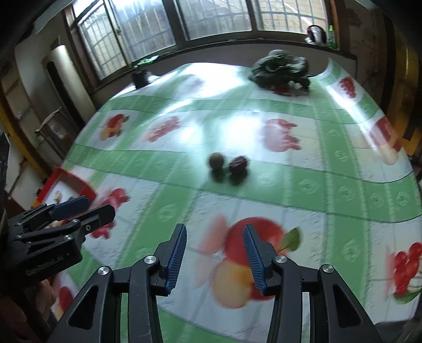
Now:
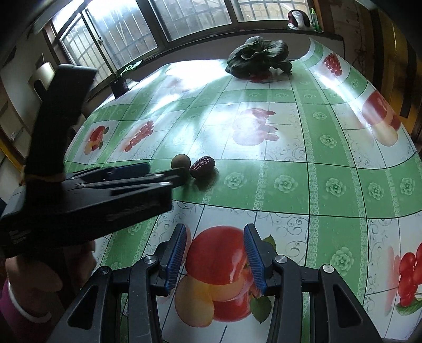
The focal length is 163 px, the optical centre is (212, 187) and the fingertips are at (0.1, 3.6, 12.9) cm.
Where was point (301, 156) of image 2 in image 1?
[319, 165]
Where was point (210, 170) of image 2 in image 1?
[243, 168]
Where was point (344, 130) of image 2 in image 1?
[354, 148]
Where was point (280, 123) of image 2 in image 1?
[302, 135]
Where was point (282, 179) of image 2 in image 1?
[305, 183]
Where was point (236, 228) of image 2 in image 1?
[269, 219]
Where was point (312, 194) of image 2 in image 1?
[328, 196]
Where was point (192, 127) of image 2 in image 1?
[222, 128]
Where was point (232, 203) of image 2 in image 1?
[264, 198]
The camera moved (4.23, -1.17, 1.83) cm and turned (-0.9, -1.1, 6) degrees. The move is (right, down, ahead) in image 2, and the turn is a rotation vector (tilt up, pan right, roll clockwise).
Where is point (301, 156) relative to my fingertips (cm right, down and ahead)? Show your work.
Match in image 1: (319, 165)
Lens distortion: too large to triangulate
Depth by eye ≈ 15.7 cm
Right of the camera ≈ 9.7 cm
Down from the camera ≈ -3.5 cm
Offset = (right, down, depth) − fingertips = (9.7, -3.5, 15.7) − (0.1, 3.6, 12.9) = (9.6, -7.1, 2.8) cm
Between the fingers? no
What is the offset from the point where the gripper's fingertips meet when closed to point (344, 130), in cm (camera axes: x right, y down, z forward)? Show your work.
Match in image 1: (354, 148)
Lens distortion: too large to triangulate
Depth by eye ≈ 15.4 cm
Right of the camera ≈ 17.6 cm
Down from the camera ≈ -7.6 cm
Offset = (right, down, depth) − fingertips = (17.6, -7.6, 15.4) − (0.1, 3.6, 12.9) = (17.5, -11.2, 2.5) cm
Between the fingers? no
